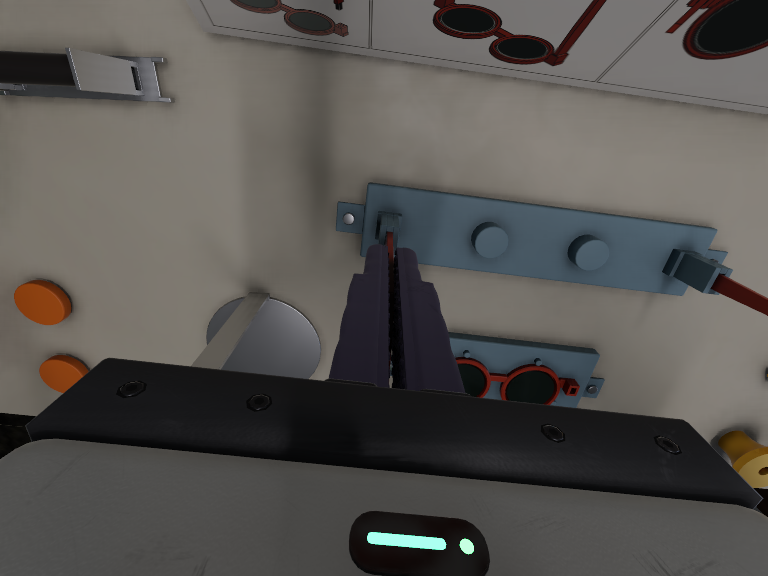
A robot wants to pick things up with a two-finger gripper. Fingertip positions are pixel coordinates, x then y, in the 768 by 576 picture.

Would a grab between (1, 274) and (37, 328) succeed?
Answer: No

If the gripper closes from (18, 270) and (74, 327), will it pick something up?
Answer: Yes

